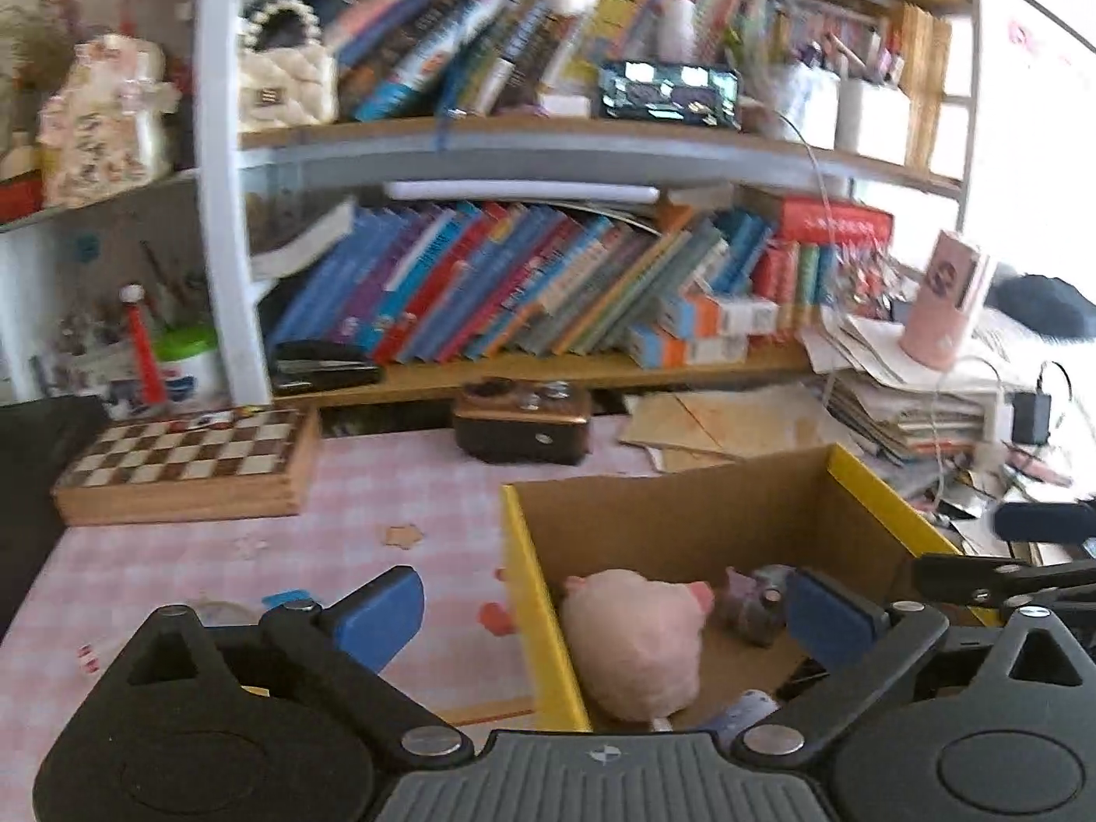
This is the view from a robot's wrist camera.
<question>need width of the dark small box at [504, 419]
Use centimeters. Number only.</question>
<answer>8.1</answer>
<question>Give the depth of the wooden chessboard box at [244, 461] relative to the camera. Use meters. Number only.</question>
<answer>0.458</answer>
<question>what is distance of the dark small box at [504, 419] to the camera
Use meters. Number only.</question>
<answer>0.549</answer>
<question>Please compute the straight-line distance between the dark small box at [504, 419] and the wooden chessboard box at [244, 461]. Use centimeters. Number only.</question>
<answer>25.2</answer>
